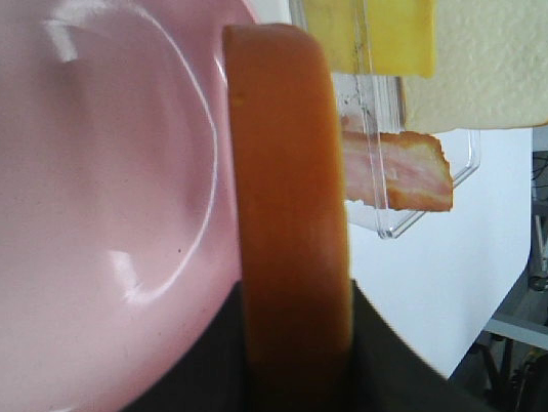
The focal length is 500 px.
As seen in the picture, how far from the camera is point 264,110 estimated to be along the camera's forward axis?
7.9 centimetres

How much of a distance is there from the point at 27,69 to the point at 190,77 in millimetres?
70

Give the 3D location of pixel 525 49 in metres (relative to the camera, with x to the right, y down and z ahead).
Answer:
(0.155, -0.096, 0.304)

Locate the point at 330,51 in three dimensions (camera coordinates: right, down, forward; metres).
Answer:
(0.031, -0.085, 0.273)

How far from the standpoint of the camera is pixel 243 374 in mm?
85

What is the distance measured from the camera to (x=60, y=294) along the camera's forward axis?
0.667 ft

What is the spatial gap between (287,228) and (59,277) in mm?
152

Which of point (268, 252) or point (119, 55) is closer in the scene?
point (268, 252)

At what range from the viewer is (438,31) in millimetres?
329

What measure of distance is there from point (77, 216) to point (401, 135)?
16.0 cm

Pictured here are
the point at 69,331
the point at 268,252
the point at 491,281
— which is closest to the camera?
the point at 268,252

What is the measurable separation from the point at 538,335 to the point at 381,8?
1991 millimetres

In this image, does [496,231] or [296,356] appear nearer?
[296,356]

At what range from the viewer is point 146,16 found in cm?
21.1

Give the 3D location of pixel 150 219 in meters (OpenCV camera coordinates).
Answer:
(-0.055, 0.006, 0.228)

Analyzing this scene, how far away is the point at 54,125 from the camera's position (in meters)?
0.19

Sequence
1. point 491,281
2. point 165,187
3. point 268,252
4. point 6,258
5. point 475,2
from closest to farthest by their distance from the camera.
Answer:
1. point 268,252
2. point 6,258
3. point 165,187
4. point 475,2
5. point 491,281

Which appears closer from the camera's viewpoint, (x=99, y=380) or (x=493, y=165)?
(x=99, y=380)

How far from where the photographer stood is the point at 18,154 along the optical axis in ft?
0.61

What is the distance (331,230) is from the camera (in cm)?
7.9

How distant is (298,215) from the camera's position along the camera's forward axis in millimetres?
78

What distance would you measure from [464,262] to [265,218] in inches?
19.03
